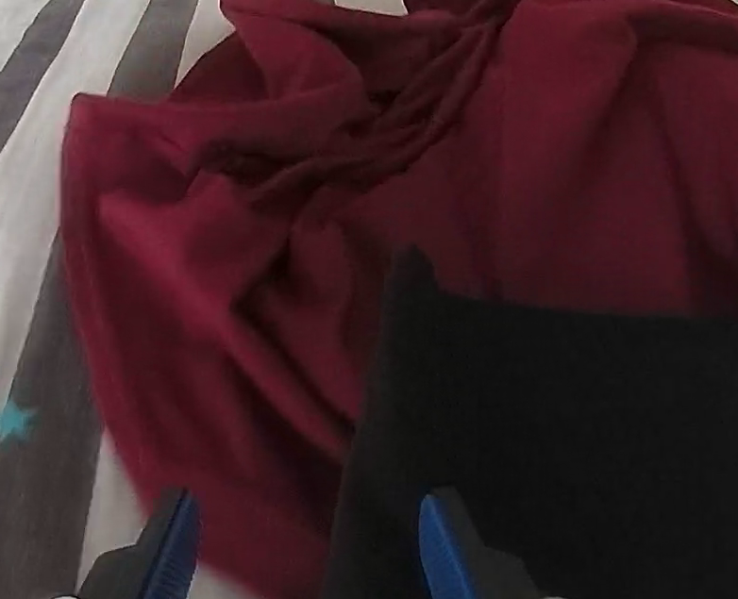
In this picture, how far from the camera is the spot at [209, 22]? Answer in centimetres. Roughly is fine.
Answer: Around 35 cm
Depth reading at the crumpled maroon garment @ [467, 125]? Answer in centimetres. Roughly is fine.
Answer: Around 23 cm
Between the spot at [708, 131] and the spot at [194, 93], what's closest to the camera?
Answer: The spot at [708, 131]
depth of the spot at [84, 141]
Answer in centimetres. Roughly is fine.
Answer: Around 22 cm
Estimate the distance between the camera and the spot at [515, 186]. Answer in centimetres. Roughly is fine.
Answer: Around 20 cm
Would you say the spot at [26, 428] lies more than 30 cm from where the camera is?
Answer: No
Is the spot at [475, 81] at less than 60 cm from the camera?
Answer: Yes
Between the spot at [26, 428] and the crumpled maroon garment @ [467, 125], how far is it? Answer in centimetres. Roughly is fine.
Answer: Around 21 cm
